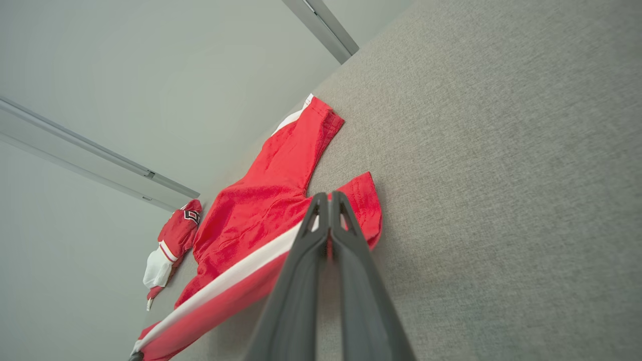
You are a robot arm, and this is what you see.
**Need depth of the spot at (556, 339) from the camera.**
4.2 in

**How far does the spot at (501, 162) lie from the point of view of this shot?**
5.9 in

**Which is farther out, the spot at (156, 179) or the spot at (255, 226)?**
The spot at (156, 179)

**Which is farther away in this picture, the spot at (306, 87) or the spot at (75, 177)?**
The spot at (75, 177)

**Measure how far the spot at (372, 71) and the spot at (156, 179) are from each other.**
45.2 in

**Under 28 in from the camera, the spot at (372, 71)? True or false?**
True

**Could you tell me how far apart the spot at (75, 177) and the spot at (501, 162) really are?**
50.7 in

